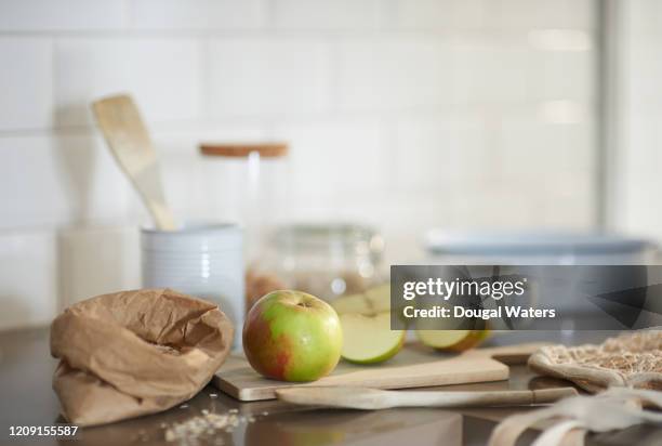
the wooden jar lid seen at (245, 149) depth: 5.1 ft
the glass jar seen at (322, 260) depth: 5.5 ft
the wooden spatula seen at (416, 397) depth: 4.3 ft
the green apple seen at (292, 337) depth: 4.3 ft
